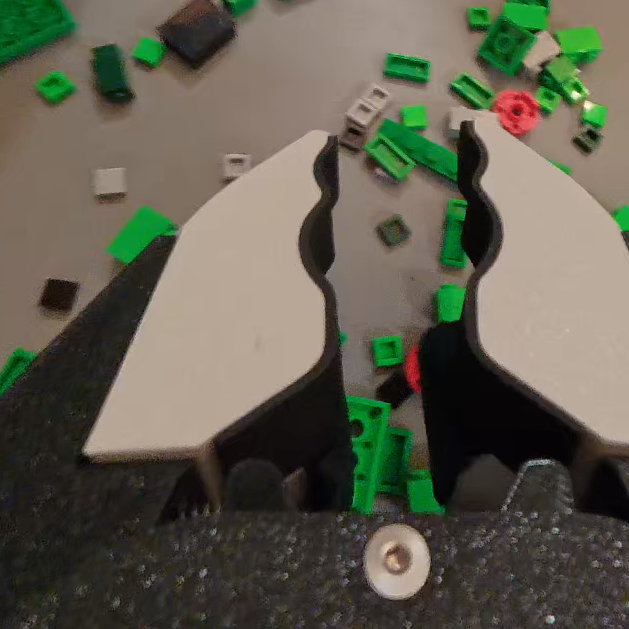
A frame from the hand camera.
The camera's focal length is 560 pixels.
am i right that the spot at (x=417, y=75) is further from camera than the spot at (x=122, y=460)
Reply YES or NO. YES.
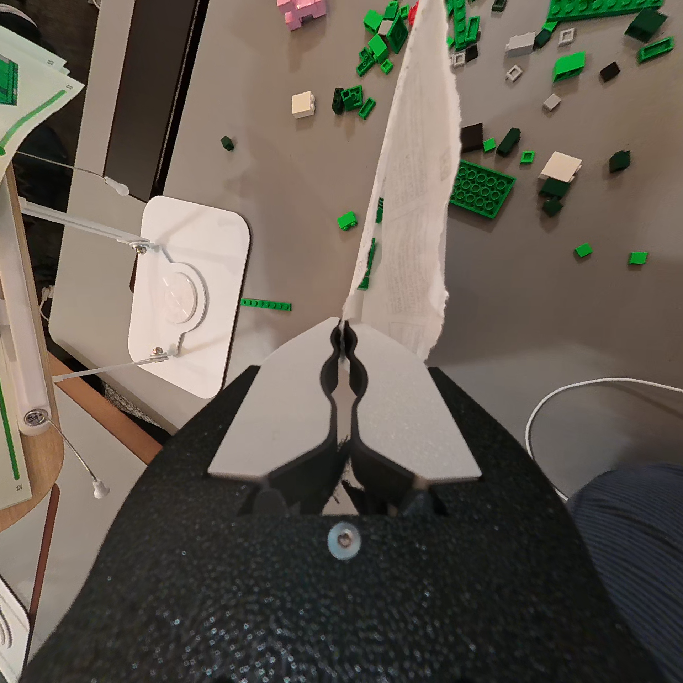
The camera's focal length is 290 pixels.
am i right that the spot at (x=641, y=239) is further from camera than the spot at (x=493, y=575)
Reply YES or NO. YES.
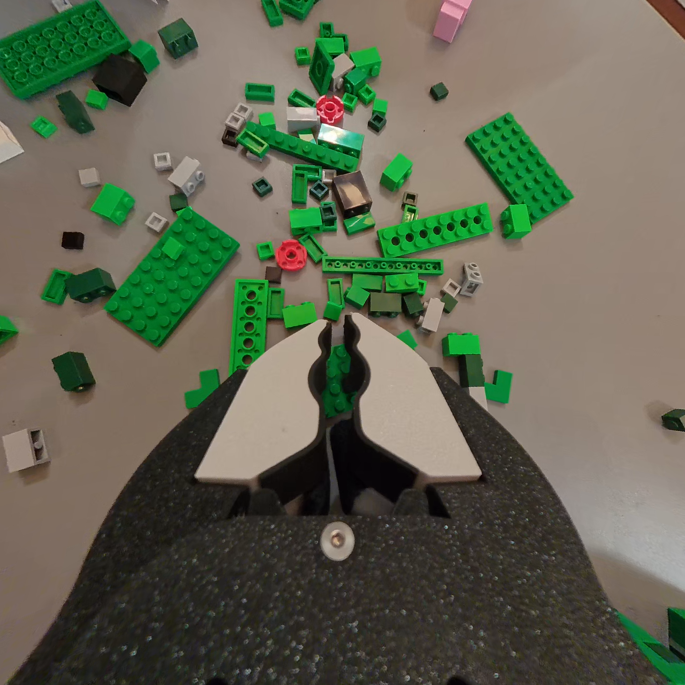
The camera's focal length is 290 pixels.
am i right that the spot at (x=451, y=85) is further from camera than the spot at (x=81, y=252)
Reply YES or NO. YES.
